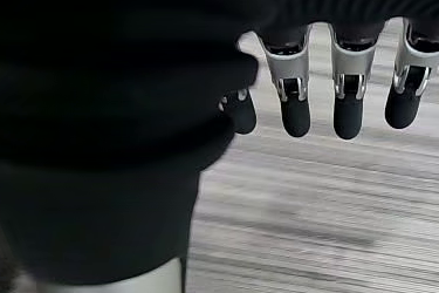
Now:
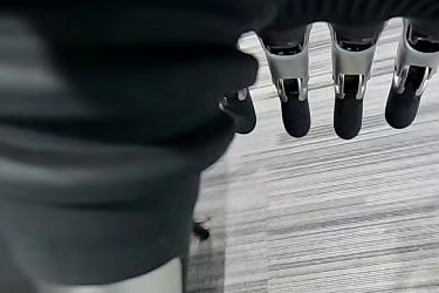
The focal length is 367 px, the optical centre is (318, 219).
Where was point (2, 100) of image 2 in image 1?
on the gripper
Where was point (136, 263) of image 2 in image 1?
on the gripper
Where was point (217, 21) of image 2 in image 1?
on the gripper
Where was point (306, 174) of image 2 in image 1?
[244, 163]
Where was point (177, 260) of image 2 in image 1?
on the gripper
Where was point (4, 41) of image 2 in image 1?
on the gripper
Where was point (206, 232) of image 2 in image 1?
hidden
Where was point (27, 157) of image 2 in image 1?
on the gripper
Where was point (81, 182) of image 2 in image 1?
on the gripper
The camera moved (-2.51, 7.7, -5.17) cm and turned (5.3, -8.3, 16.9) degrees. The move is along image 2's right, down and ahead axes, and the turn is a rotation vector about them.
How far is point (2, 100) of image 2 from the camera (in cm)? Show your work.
In image 1: it moves with the camera, so can't triangulate
Depth by eye ≈ 5.3 cm
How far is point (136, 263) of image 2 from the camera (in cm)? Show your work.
In image 1: it moves with the camera, so can't triangulate
Depth by eye ≈ 7.1 cm
